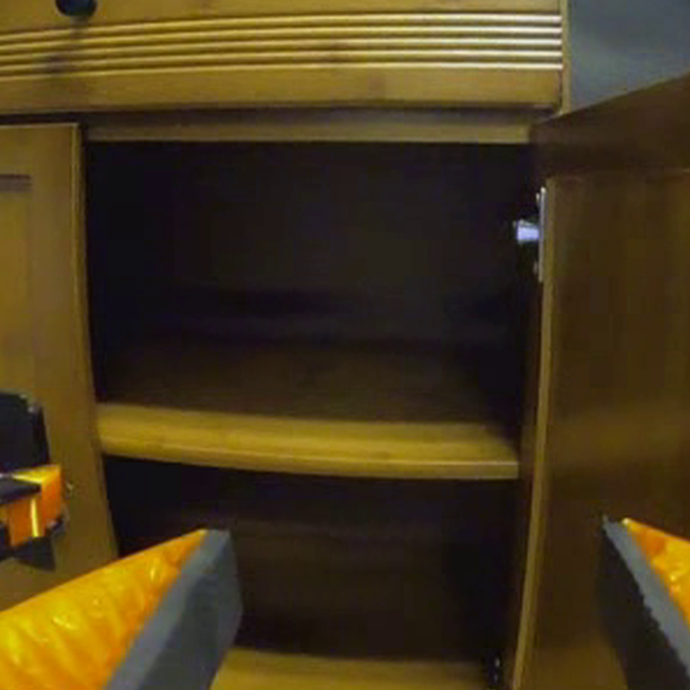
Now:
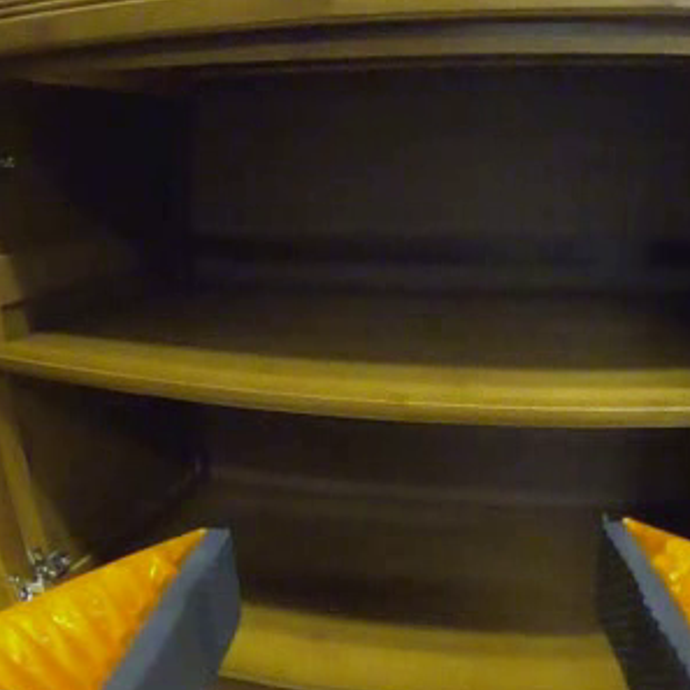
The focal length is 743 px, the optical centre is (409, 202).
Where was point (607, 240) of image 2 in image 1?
[407, 290]
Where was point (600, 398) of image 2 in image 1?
[334, 446]
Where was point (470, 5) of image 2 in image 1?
[202, 97]
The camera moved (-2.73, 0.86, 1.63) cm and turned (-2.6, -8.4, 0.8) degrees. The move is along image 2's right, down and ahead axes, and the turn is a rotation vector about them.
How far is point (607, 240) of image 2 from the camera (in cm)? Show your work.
In image 1: (407, 290)
Lens distortion: too large to triangulate
Depth by eye ~ 23.3 cm
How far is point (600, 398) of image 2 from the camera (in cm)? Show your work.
In image 1: (334, 446)
Lens distortion: too large to triangulate
Depth by eye ~ 12.5 cm
